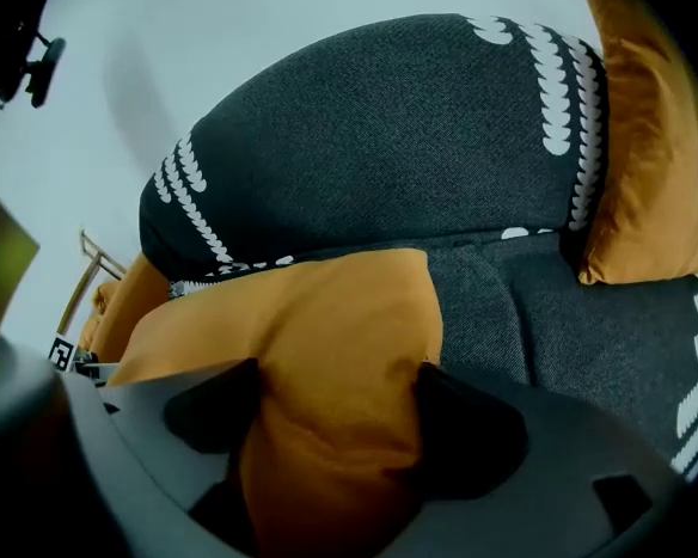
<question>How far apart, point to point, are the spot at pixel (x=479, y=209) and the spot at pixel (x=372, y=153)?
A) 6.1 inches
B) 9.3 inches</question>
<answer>A) 6.1 inches</answer>
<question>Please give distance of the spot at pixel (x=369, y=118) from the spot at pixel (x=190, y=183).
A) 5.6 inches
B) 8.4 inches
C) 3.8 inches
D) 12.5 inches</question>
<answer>D) 12.5 inches</answer>
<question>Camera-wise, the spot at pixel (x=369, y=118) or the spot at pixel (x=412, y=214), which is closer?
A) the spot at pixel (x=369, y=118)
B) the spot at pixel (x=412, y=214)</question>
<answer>A) the spot at pixel (x=369, y=118)</answer>
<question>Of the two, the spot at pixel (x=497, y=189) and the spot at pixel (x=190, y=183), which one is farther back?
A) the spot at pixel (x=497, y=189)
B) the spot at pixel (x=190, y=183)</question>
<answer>B) the spot at pixel (x=190, y=183)</answer>
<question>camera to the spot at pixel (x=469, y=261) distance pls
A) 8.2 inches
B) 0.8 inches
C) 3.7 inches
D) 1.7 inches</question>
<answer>A) 8.2 inches</answer>
